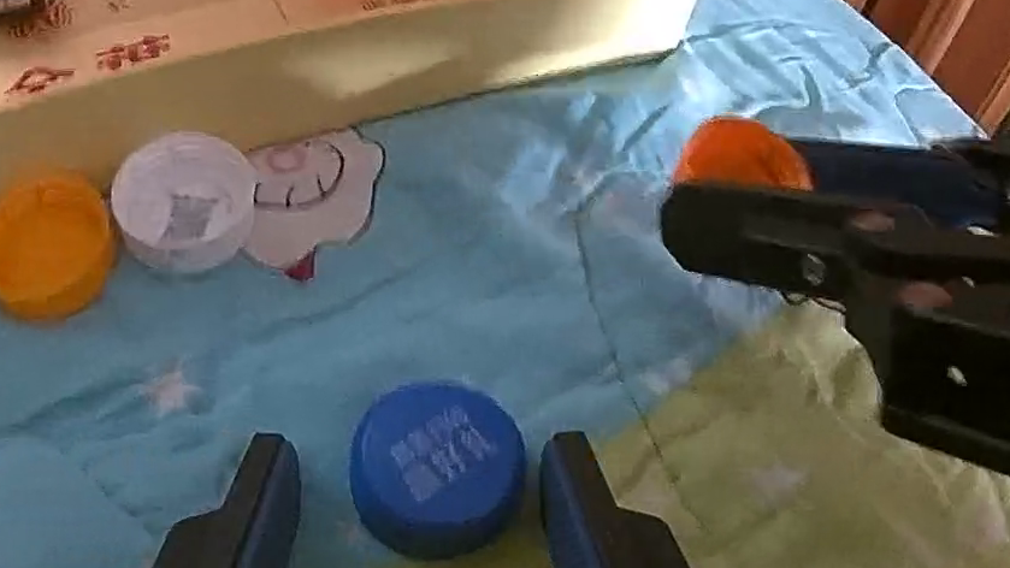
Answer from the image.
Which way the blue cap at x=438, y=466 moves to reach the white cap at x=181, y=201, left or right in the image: left.
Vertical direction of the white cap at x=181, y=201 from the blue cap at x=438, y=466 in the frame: up
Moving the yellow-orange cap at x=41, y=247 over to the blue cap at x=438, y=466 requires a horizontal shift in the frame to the right.
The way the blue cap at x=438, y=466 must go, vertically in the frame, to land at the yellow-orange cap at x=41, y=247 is up.
